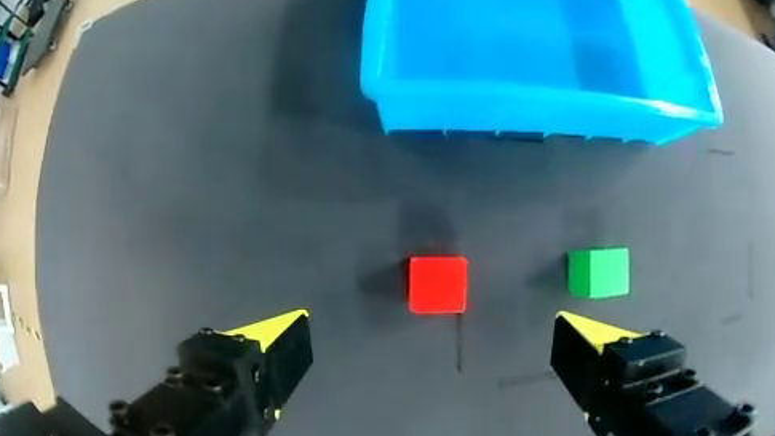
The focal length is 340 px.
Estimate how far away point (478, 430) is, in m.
0.184
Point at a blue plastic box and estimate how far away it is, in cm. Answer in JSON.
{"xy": [516, 19], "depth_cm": 23.0}
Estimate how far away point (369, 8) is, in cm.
15.0
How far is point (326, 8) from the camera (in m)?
0.231
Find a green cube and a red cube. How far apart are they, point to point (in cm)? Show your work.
Green cube: pixel (598, 270), depth ≈ 17.7 cm
Red cube: pixel (438, 278), depth ≈ 17.1 cm
Offset across the image ≈ 9.4 cm
Depth offset = 17.7 - 17.1 = 0.6 cm
Distance = √(offset across the image² + depth offset²) = √(9.4² + 0.6²) = 9.4 cm
